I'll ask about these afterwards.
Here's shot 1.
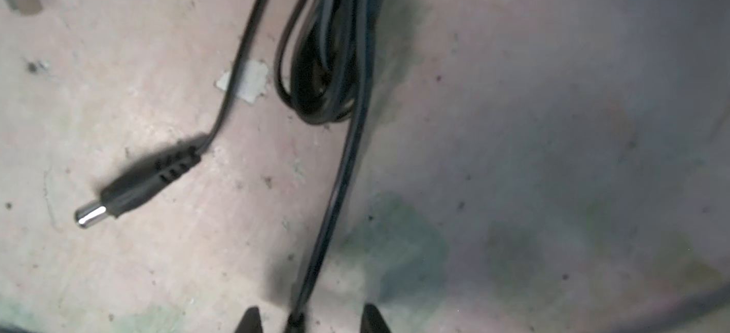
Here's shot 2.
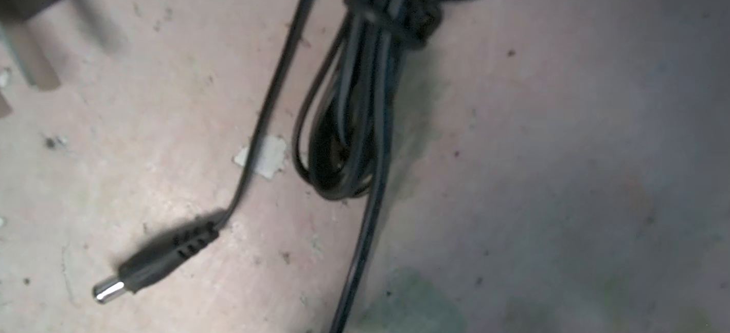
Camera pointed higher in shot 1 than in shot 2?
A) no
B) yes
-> A
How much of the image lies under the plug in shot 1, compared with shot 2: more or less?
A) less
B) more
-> B
